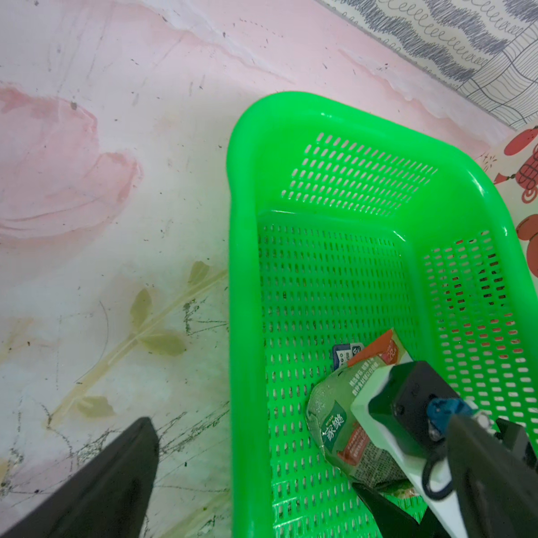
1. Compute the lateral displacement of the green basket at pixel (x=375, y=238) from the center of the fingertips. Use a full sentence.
Taken left-right from the claw, the green basket at pixel (x=375, y=238) is located 7.8 centimetres to the right.
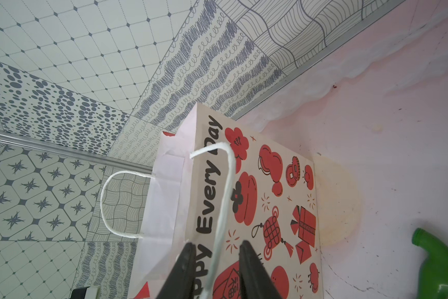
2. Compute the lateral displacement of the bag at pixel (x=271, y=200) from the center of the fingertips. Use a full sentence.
Taken left-right from the claw, the bag at pixel (x=271, y=200) is located 7.3 centimetres to the right.
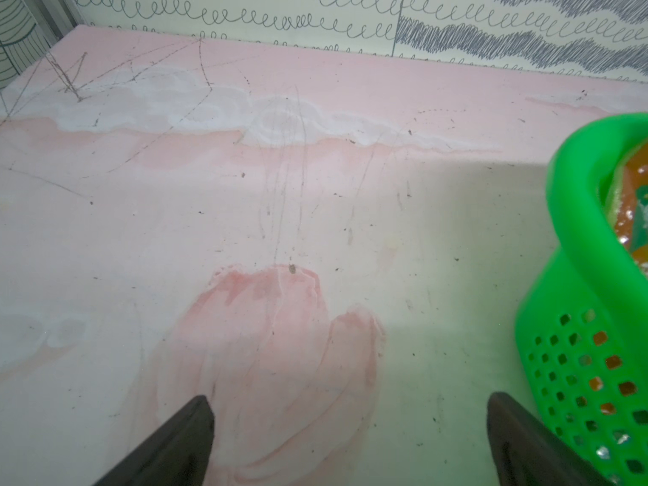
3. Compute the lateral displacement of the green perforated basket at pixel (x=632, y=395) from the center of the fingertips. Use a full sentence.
Taken left-right from the claw, the green perforated basket at pixel (x=632, y=395) is located 8.9 centimetres to the right.
